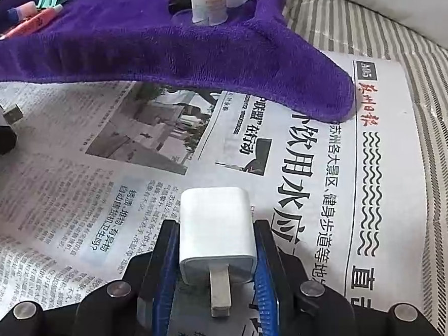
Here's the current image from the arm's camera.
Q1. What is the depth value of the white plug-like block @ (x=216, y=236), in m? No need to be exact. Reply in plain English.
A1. The white plug-like block @ (x=216, y=236) lies at roughly 0.10 m from the camera.

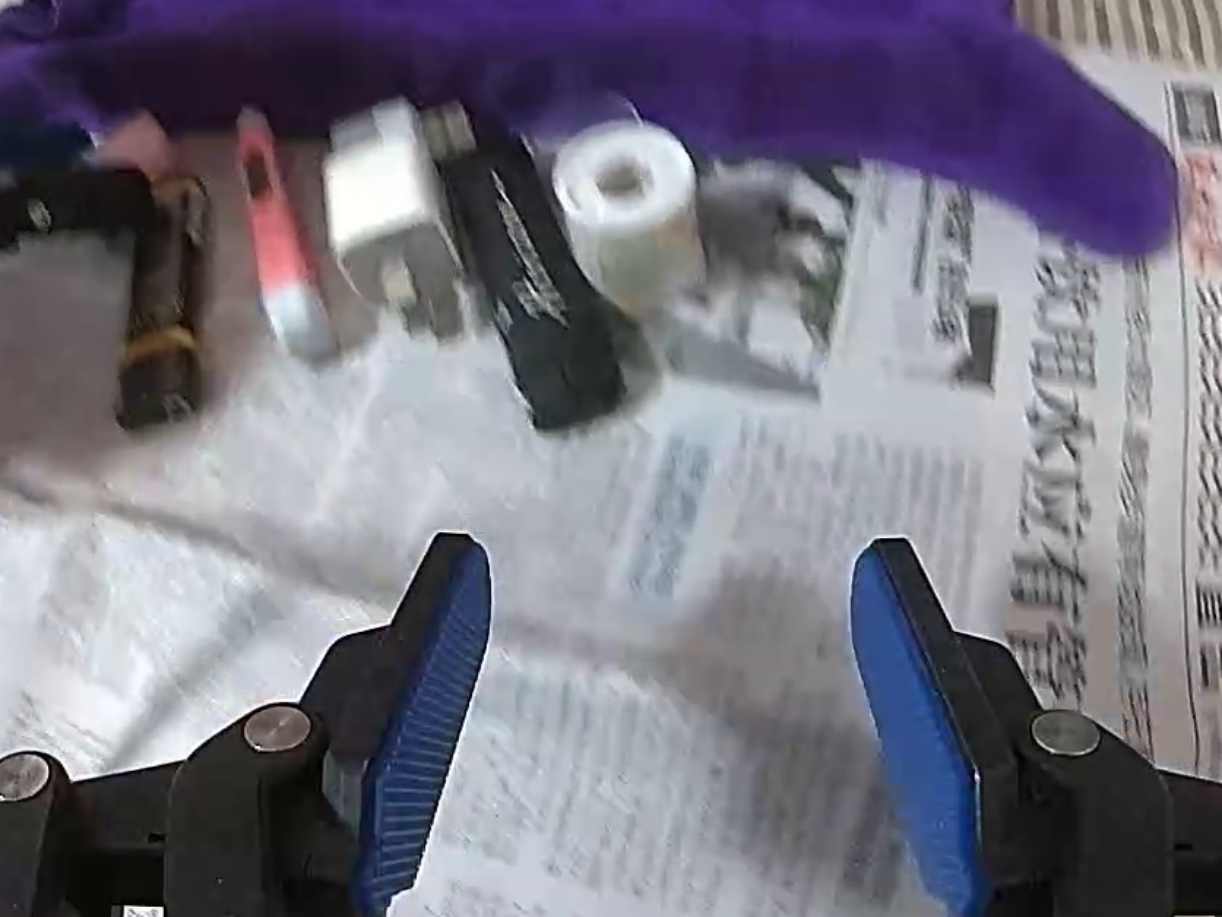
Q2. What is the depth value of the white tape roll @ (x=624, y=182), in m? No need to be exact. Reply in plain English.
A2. The white tape roll @ (x=624, y=182) lies at roughly 0.19 m from the camera.

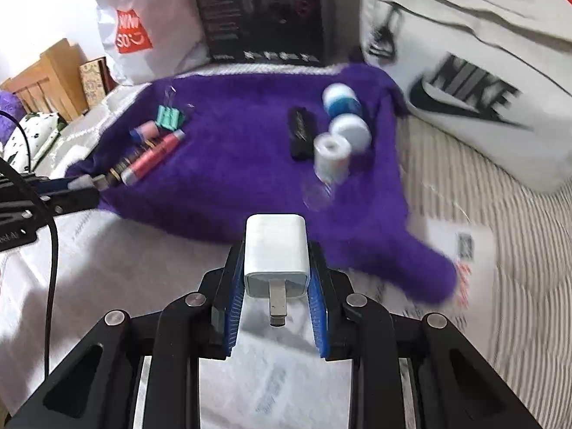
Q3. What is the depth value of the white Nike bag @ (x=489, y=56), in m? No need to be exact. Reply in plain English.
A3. The white Nike bag @ (x=489, y=56) lies at roughly 0.17 m from the camera.

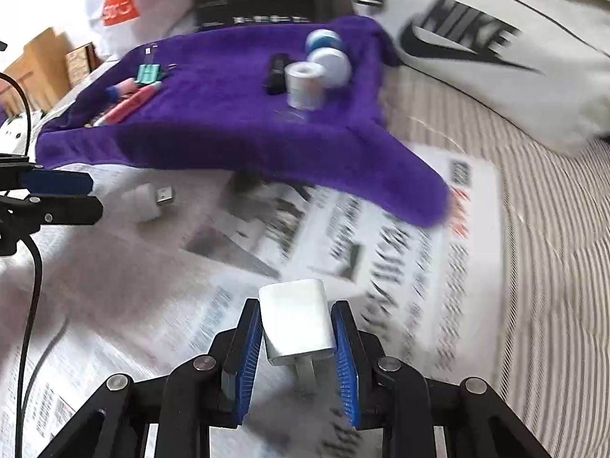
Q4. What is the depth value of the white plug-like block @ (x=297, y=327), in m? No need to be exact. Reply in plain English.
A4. The white plug-like block @ (x=297, y=327) lies at roughly 0.10 m from the camera.

